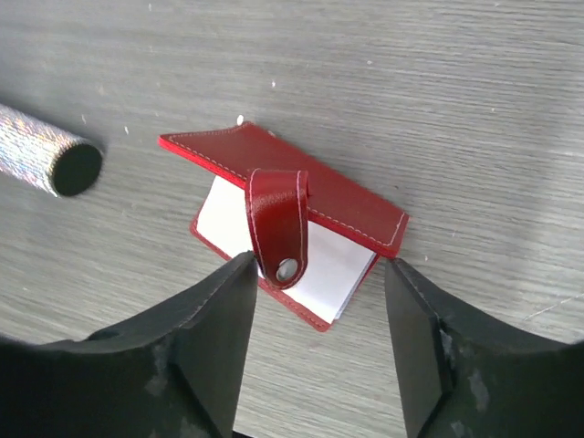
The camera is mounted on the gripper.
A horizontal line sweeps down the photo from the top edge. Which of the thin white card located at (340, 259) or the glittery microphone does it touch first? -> The glittery microphone
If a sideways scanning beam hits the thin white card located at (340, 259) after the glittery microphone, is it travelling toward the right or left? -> Right
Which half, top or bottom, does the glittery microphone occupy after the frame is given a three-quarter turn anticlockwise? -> Top
